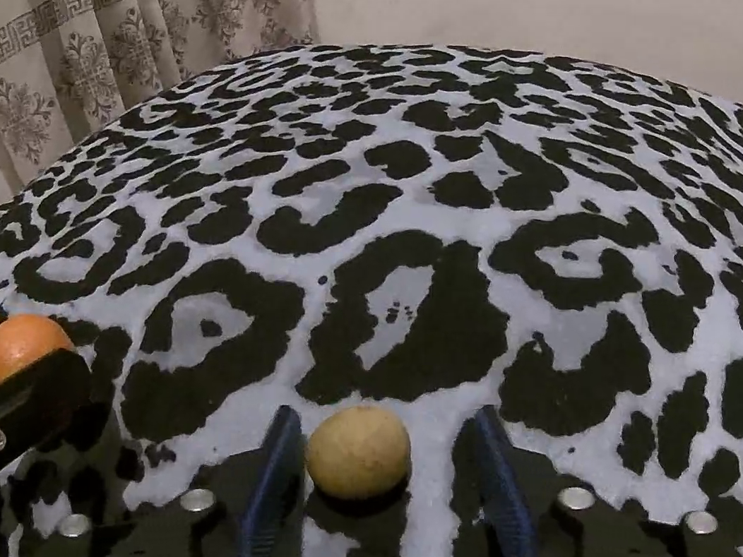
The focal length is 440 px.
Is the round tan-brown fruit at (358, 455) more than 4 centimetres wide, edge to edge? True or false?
false

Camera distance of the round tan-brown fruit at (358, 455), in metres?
0.104 metres

